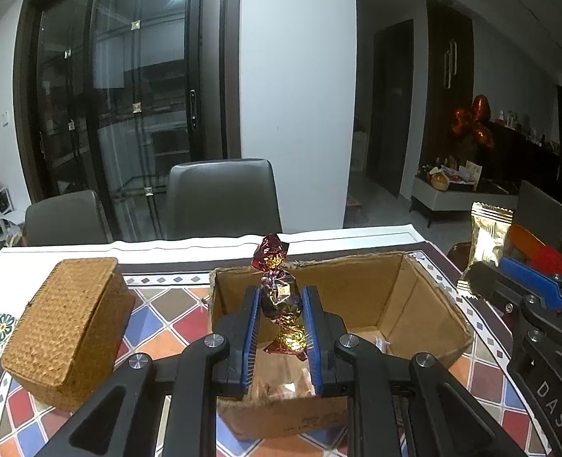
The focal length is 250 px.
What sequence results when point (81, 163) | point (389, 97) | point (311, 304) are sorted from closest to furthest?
point (311, 304), point (81, 163), point (389, 97)

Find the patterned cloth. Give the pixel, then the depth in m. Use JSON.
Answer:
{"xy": [169, 320], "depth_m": 0.373}

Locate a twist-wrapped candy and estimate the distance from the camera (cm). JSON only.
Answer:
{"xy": [280, 299], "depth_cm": 10.9}

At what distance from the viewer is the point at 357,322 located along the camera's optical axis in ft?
1.111

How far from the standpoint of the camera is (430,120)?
1.951m

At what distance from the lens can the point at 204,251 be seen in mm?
550

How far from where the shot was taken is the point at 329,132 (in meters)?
1.236

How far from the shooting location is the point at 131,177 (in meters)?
1.325

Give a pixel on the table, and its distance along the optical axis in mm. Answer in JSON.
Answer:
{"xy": [169, 248], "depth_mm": 556}

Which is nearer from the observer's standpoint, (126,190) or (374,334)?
(374,334)

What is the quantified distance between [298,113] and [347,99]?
0.273 metres

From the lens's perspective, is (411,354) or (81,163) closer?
(411,354)

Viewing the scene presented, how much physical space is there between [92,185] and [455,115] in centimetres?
312.9

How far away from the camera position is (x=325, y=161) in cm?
131.2

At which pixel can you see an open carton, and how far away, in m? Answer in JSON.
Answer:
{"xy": [428, 303], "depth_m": 0.242}

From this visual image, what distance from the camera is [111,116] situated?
3.649 ft

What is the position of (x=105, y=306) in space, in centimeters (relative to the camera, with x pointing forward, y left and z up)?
(29.4, 25.8, -11.5)

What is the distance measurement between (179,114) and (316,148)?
76.6cm

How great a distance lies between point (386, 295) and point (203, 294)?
309 mm

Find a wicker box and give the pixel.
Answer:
(67,328)

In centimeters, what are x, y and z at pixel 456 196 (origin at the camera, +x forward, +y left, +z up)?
(192.8, -163.8, 29.9)

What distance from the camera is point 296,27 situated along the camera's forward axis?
0.937 meters
